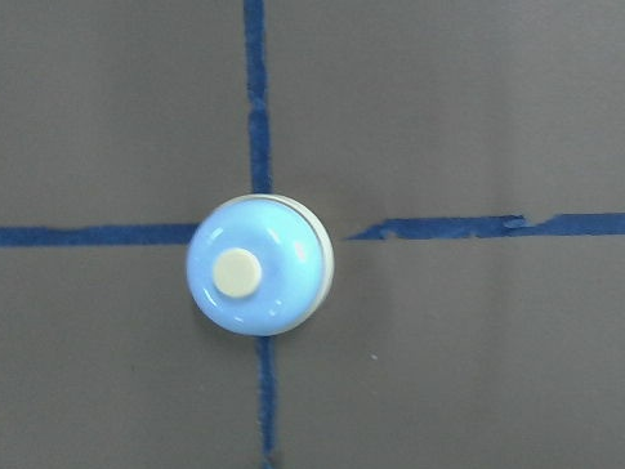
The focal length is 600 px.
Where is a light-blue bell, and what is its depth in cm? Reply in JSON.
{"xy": [259, 259], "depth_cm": 24.6}
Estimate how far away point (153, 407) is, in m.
0.289
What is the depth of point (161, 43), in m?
0.291
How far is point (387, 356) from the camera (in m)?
0.281
